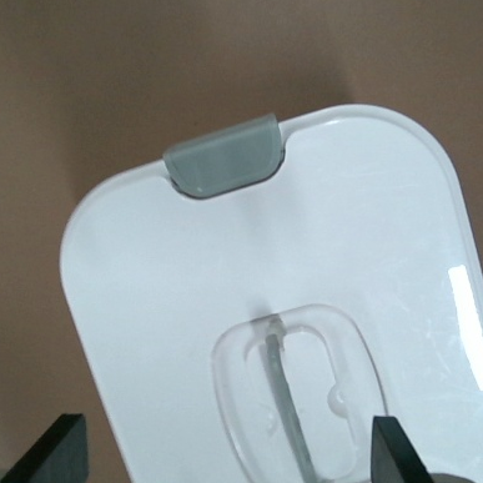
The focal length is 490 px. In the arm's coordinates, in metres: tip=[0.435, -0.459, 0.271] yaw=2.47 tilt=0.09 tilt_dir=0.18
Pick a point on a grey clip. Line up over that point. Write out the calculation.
Grey clip: at (237, 156)
Where the gripper would land: (254, 332)
Gap right in the image ≈ -0.008 m
Gap up in the image ≈ 0.101 m
Image right, in the arm's axes = (cos(yaw), sin(yaw)) = (cos(2.47), sin(2.47)) = (-0.783, 0.622)
Image up, in the arm's axes = (-sin(yaw), cos(yaw)) = (-0.622, -0.783)
Move = gap right · image right + gap up · image up = -0.008 · (-0.783, 0.622) + 0.101 · (-0.622, -0.783) = (-0.057, -0.084) m
Target = tip + move = (0.435, -0.459) + (-0.057, -0.084) = (0.378, -0.543) m
Distance to move = √((-0.057)² + (-0.084)²) = 0.102 m
Lined up before moving (within 0.02 m)? 0.102 ≥ 0.02, so no
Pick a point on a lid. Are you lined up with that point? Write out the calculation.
Lid: at (282, 310)
Where the gripper would land: (254, 332)
Gap right in the image ≈ 0.016 m
Gap up in the image ≈ 0.014 m
Image right, in the arm's axes = (cos(yaw), sin(yaw)) = (cos(2.47), sin(2.47)) = (-0.783, 0.622)
Image up, in the arm's axes = (-sin(yaw), cos(yaw)) = (-0.622, -0.783)
Move = gap right · image right + gap up · image up = 0.016 · (-0.783, 0.622) + 0.014 · (-0.622, -0.783) = (-0.021, -0.001) m
Target = tip + move = (0.435, -0.459) + (-0.021, -0.001) = (0.414, -0.460) m
Distance to move = √((-0.021)² + (-0.001)²) = 0.021 m
Lined up (within 0.02 m)? 0.021 ≥ 0.02, so no
